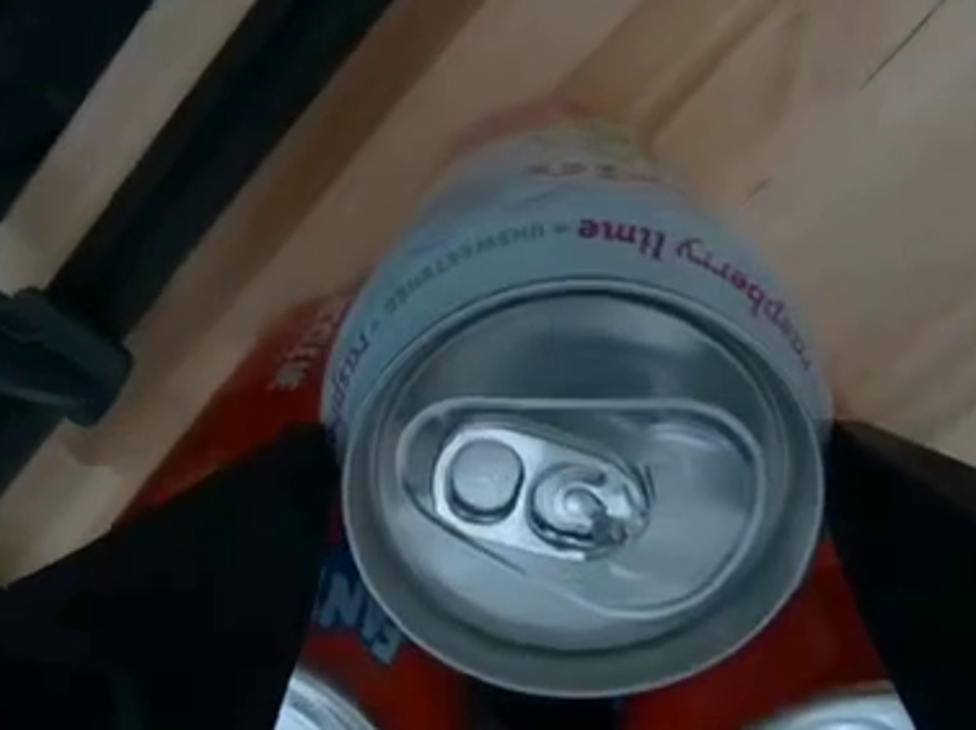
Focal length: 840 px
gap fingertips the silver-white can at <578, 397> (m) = 0.021
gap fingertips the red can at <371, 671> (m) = 0.037
